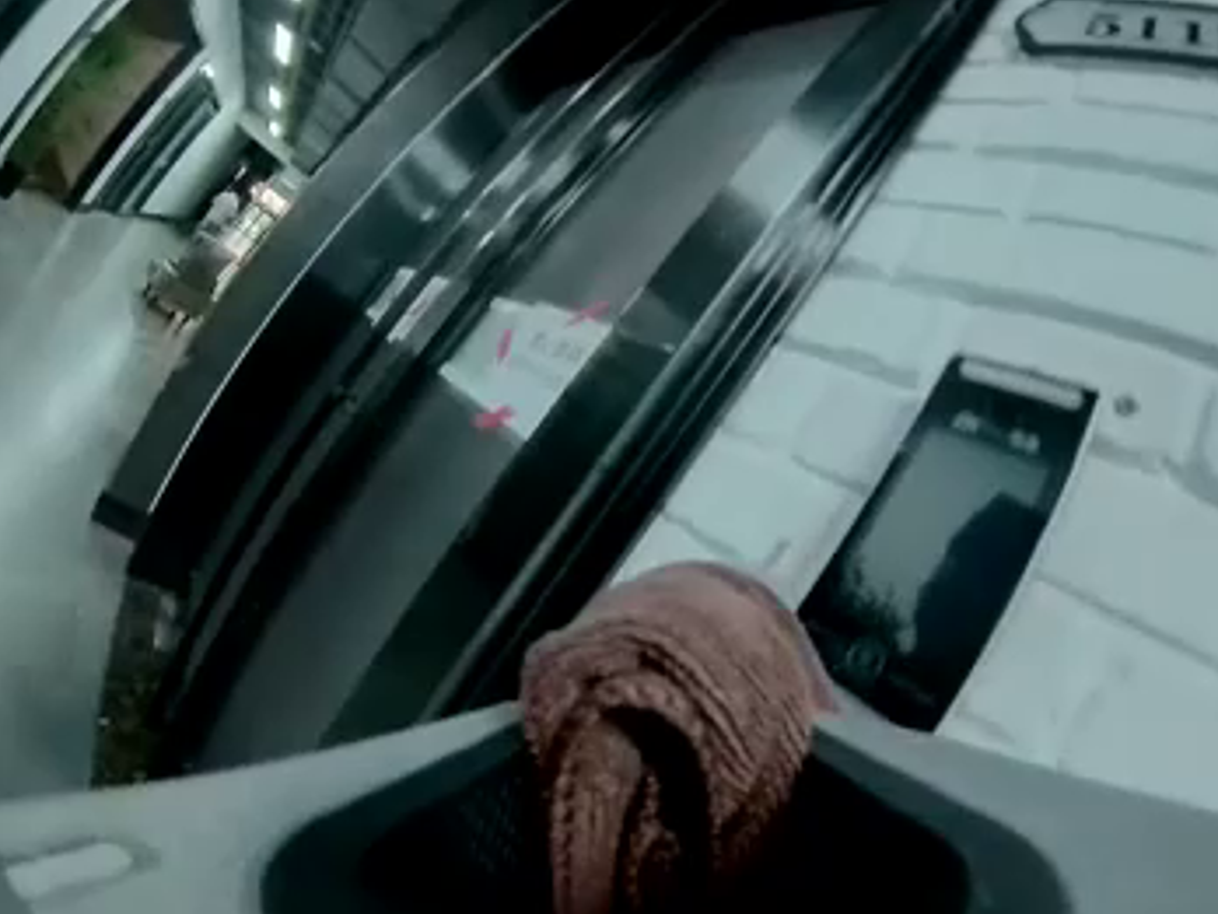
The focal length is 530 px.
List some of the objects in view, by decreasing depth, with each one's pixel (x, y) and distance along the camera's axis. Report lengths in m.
- glass door: [533, 302], 0.956 m
- black wall-mounted panel: [922, 579], 0.194 m

